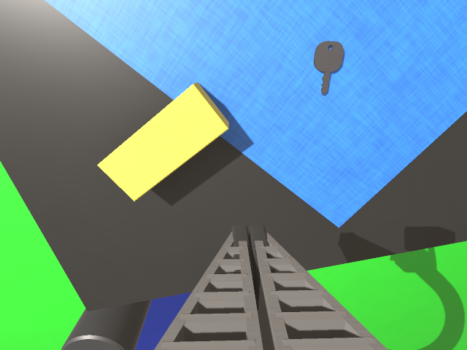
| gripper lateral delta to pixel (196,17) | Left: 3.3 centimeters. |
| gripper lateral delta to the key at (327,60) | Right: 8.1 centimeters. |
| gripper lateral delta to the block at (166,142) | Left: 6.1 centimeters. |
